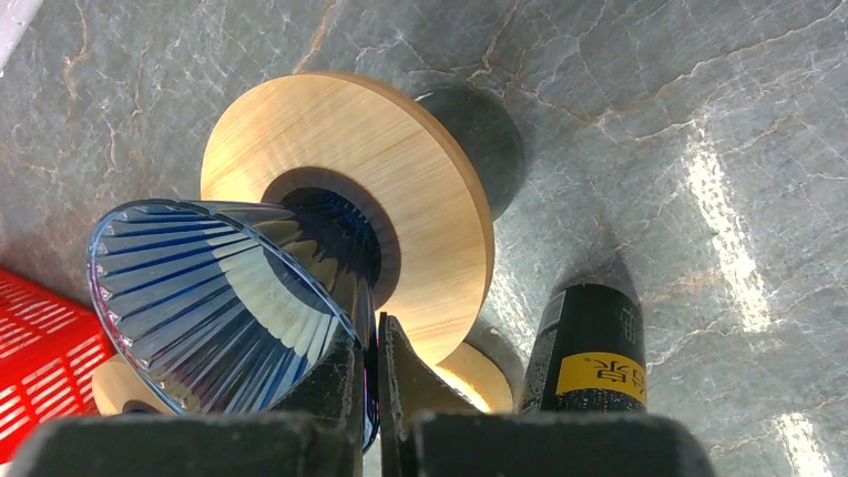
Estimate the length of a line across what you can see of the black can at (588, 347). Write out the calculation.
True span ≈ 5.4 cm
Endpoints: (534, 348), (643, 347)
Apparent span = √((643 - 534)² + (348 - 347)²) = 109 px
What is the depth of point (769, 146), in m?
0.22
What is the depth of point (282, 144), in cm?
15.3
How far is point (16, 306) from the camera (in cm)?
56.5
